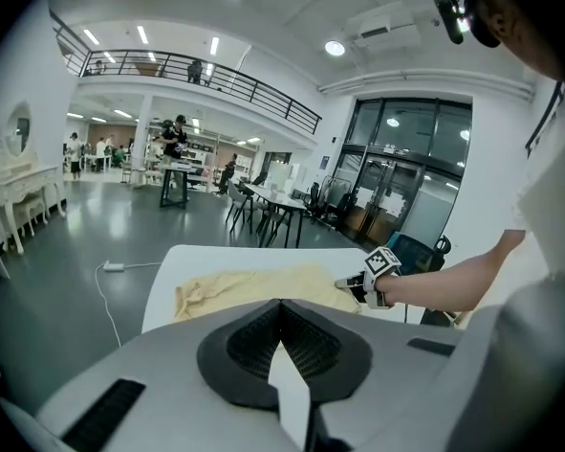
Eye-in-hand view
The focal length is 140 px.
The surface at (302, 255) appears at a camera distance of 2.2 feet.
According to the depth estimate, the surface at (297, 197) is 17.8 feet from the camera.
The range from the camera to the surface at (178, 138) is 7.5 feet.
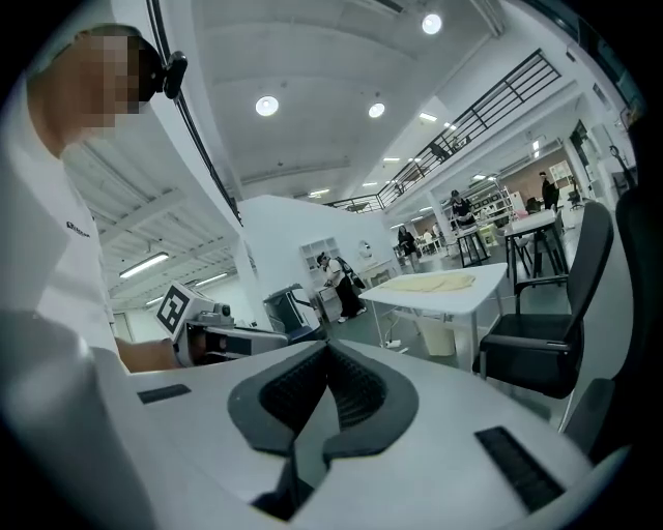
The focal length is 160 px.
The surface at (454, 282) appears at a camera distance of 2.7 feet.
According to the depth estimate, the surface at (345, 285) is 11.4 feet from the camera.
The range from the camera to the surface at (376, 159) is 22.1 feet.
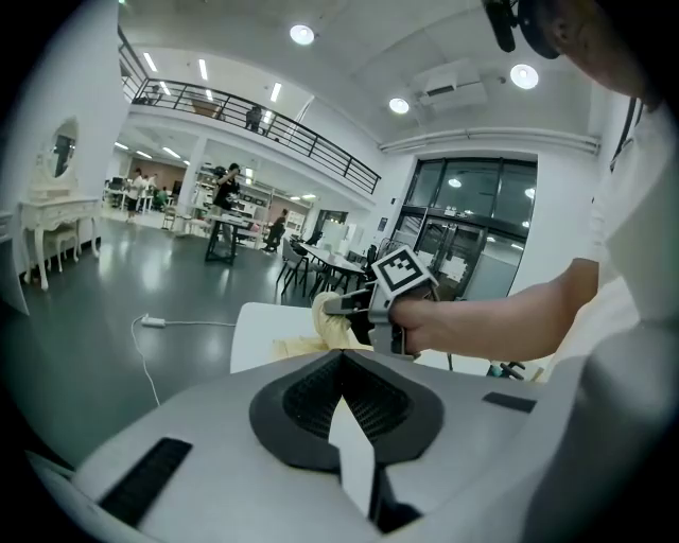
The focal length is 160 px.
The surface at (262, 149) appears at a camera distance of 10.6 feet.
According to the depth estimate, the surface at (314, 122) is 12.4 feet from the camera.
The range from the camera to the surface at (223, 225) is 8.8 feet.
